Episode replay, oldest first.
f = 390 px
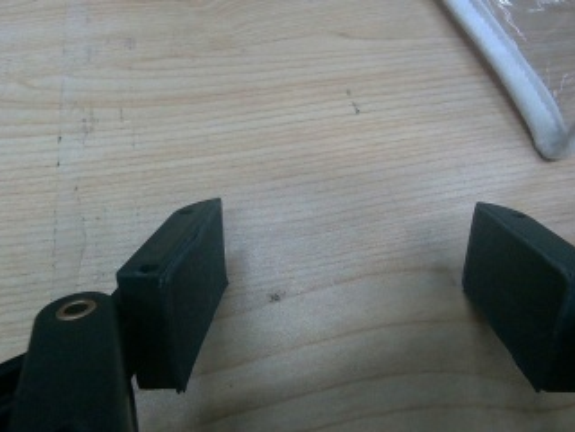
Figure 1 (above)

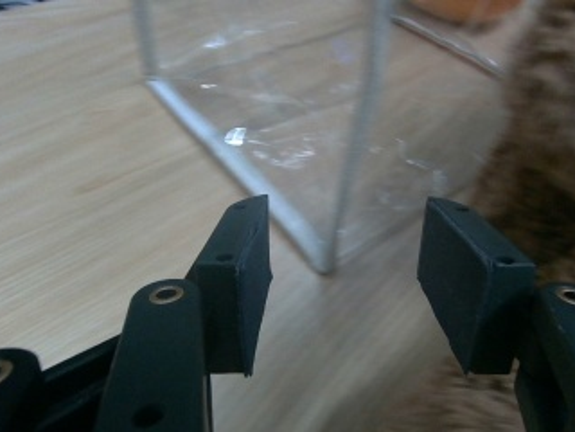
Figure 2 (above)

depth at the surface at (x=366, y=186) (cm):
23
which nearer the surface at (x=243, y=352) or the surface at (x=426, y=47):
surface at (x=243, y=352)
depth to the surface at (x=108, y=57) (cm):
31
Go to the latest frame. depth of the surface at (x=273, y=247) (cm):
20
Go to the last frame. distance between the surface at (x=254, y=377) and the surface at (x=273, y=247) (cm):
6
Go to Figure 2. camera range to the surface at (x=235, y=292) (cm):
8
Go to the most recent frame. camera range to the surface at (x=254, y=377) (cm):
16
